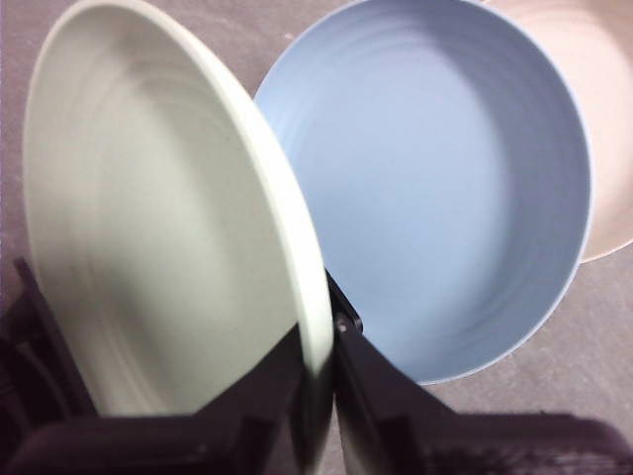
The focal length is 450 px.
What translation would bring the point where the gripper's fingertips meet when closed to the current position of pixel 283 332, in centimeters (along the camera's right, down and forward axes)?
(-1.3, 0.4, 1.4)

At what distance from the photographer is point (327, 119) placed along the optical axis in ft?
0.841

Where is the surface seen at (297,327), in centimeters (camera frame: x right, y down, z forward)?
(-0.7, 2.4, 11.9)

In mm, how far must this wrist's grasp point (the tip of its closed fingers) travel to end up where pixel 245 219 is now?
45

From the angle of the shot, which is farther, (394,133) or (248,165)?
(394,133)

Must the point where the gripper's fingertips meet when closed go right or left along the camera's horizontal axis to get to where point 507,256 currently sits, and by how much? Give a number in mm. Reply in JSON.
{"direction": "right", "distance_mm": 84}

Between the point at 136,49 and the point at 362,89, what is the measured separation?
0.422ft

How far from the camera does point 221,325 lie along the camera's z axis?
16.9cm

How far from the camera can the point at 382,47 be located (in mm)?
231

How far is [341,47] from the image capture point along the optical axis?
0.241 metres

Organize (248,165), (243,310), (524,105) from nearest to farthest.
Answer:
(248,165)
(243,310)
(524,105)

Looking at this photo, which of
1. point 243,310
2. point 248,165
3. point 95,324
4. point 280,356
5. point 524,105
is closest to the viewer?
point 280,356

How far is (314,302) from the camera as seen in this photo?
0.100 metres

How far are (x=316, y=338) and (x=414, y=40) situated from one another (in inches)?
6.83

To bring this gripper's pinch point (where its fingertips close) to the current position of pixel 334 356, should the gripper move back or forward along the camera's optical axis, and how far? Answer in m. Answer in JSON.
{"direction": "back", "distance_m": 0.026}

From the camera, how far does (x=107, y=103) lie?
0.172 metres

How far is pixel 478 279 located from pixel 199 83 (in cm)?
15.3

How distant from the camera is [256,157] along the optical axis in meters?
0.099

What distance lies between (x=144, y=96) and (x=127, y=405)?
13.9 cm

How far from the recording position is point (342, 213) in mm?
260

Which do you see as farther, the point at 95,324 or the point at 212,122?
the point at 95,324

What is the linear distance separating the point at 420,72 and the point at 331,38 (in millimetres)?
53

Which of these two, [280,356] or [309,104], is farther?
[309,104]

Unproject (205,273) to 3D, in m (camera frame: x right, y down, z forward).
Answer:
(-0.045, 0.013, 0.169)

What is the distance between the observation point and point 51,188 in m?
0.208

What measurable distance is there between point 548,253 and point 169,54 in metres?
0.163

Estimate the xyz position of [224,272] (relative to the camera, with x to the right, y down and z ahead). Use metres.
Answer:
(-0.036, 0.013, 0.163)
